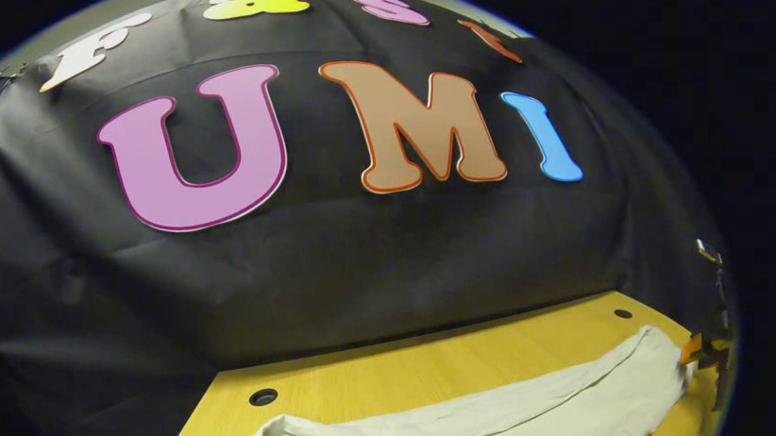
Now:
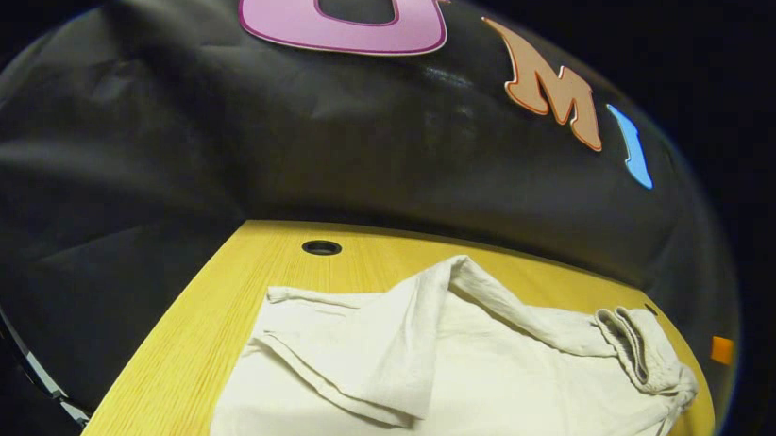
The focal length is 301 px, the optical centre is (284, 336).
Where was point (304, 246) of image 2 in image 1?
[251, 399]
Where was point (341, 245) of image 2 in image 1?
[278, 391]
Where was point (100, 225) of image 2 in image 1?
[110, 395]
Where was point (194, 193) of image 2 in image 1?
[168, 365]
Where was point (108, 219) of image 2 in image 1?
[114, 391]
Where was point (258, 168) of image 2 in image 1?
[203, 341]
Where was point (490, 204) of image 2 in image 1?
[399, 308]
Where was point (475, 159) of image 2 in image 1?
[366, 279]
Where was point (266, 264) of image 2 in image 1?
[222, 421]
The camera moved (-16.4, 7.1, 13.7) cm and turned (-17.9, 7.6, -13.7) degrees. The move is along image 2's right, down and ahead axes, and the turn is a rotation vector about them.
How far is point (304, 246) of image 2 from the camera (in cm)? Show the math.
In image 1: (251, 399)
Lens distortion: too large to triangulate
Depth by eye ≈ 39.4 cm
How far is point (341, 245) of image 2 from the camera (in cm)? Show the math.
In image 1: (278, 391)
Lens distortion: too large to triangulate
Depth by eye ≈ 39.9 cm
